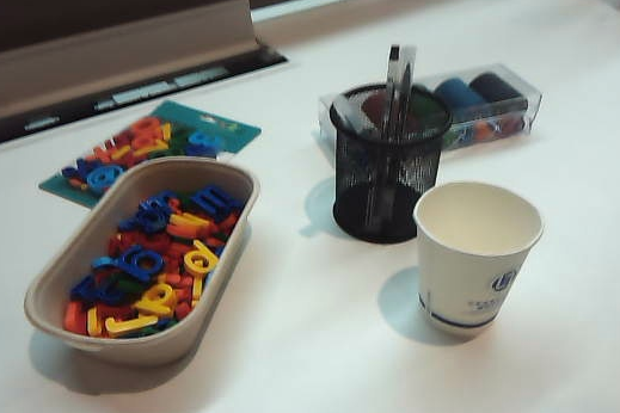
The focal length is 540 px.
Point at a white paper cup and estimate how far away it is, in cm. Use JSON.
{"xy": [474, 256], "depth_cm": 30.0}
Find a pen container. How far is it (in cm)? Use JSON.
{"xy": [387, 164], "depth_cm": 38.4}
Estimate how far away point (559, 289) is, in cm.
39.5
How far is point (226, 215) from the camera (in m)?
0.431
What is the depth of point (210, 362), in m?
0.352
